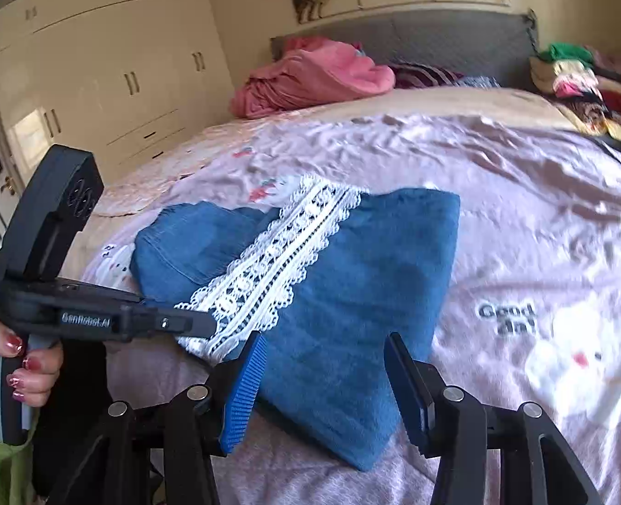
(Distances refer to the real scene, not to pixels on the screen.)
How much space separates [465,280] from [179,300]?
239 millimetres

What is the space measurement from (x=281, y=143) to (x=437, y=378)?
2.044 feet

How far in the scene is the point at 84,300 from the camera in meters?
0.096

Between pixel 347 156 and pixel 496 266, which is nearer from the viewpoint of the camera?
pixel 496 266

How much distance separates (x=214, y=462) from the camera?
0.471 feet

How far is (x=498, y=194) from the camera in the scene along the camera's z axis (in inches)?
11.02

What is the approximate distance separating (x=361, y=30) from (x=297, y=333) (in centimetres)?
226.6

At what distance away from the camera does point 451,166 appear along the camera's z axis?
1.157 feet

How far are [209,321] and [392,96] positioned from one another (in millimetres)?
1283

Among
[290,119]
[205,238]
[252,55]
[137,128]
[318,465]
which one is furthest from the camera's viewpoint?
[252,55]

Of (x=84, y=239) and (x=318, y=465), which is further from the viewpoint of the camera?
(x=84, y=239)

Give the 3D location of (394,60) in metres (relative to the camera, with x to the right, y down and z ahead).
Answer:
(0.571, -1.378, 1.612)

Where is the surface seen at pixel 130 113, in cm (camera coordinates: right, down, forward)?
(-149.3, -116.5, 178.6)

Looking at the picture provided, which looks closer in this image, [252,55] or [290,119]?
[290,119]

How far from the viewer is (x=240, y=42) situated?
7.278ft

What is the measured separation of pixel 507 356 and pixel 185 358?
0.238 meters

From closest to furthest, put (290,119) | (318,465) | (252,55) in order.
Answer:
(318,465) → (290,119) → (252,55)

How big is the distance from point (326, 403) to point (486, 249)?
17.6 cm

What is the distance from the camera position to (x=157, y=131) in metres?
2.043

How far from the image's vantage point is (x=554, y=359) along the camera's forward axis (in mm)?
115

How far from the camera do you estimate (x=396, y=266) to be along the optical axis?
194 millimetres

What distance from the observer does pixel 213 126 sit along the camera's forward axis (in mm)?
1559

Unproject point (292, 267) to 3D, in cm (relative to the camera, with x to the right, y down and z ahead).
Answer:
(-1.4, 1.2, 21.7)
